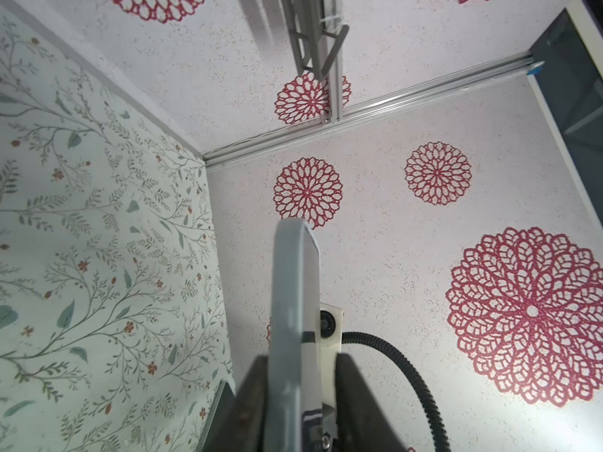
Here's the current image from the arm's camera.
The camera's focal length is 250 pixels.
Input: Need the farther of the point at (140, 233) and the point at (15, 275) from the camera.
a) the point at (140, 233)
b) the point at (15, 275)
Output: a
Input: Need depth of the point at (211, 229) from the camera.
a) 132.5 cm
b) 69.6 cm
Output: b
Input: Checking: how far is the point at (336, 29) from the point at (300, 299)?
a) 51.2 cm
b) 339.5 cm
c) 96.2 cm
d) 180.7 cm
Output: a
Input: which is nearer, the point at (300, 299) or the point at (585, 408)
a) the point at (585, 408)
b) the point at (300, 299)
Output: b
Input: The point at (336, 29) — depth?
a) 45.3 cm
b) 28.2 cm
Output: a
